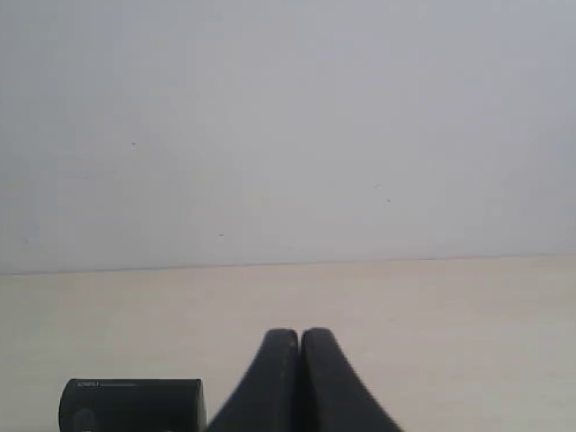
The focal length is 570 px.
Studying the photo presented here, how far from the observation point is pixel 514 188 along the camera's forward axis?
26.21 inches

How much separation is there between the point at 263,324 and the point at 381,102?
272 millimetres

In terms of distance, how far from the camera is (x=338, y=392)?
0.09 metres

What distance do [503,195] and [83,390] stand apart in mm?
503

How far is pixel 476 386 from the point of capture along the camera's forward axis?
1.559ft

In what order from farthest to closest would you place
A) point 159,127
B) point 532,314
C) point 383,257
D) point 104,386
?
point 383,257 → point 159,127 → point 532,314 → point 104,386

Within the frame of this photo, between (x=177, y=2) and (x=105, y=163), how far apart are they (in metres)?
0.20

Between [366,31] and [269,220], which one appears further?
[269,220]

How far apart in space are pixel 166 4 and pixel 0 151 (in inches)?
9.94

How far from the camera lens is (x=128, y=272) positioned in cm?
70.1

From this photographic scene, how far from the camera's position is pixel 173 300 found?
630 mm

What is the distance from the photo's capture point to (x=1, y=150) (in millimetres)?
646

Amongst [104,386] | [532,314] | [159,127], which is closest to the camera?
[104,386]

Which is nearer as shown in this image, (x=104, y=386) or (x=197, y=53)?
(x=104, y=386)

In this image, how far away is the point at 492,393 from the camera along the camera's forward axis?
1.531ft

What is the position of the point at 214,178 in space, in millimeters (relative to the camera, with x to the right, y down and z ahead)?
(-86, -44, 660)

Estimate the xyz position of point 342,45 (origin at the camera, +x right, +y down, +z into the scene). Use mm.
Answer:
(58, -181, 602)

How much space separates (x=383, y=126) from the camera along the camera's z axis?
25.05 inches

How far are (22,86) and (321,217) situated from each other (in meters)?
0.36

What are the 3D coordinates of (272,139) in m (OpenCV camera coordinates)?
(-0.017, -0.087, 0.642)

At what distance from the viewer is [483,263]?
0.68 meters

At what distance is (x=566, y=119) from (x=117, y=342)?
1.751 ft

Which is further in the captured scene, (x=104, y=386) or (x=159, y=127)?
(x=159, y=127)
